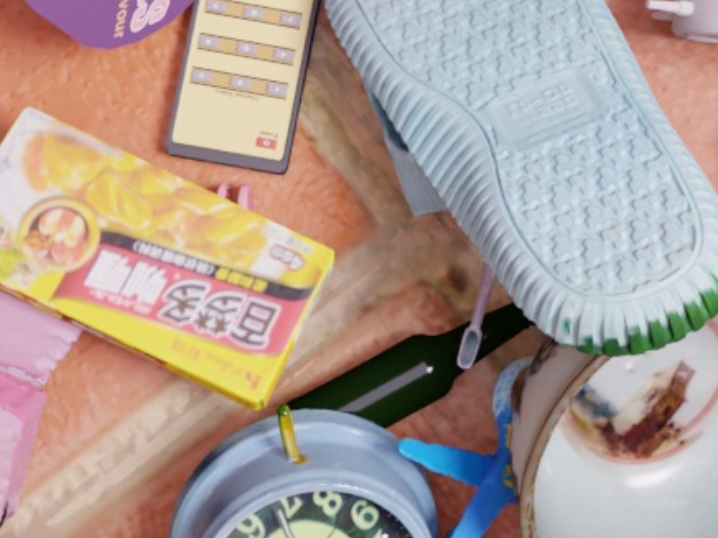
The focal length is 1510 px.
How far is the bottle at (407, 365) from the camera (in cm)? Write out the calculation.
Edge pixels: (317, 409), (512, 304)
Actual size ≈ 10.1 cm
Size in pixels = √((512 - 317)² + (409 - 304)²) = 221 px
Depth = focal length × actual size / size in pixels = 1510 × 10.1 / 221 = 69.0 cm
